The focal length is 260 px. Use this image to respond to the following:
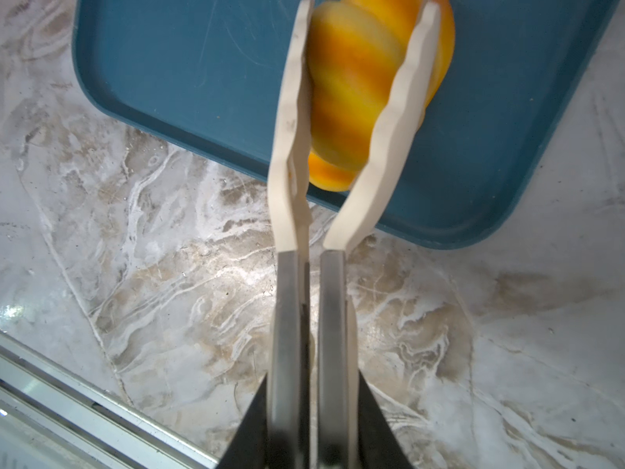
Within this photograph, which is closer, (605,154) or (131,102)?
(605,154)

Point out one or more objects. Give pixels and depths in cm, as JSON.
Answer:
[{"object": "dark-teal tray", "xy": [188, 73], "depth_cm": 16.1}, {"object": "striped roll", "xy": [357, 93], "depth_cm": 10.0}]

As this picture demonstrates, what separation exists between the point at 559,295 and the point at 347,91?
0.501ft

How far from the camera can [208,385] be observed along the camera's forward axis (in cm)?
19.3

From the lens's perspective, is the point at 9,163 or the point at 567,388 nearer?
the point at 567,388

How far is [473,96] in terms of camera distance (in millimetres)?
134

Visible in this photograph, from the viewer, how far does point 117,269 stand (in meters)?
0.195

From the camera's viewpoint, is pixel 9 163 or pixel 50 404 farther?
pixel 50 404

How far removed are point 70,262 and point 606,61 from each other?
0.351 meters

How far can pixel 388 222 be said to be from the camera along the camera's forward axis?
0.148 meters

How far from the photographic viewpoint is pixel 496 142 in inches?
5.32

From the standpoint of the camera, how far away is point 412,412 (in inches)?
6.54

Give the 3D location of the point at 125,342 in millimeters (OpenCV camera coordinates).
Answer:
(-144, 77, 202)

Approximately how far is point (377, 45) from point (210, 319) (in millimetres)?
178

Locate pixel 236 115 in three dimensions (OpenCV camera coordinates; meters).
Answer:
(-0.046, -0.067, 0.158)

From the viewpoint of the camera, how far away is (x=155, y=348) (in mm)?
197

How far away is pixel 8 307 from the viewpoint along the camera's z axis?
22.0 cm

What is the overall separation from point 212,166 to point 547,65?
188 millimetres
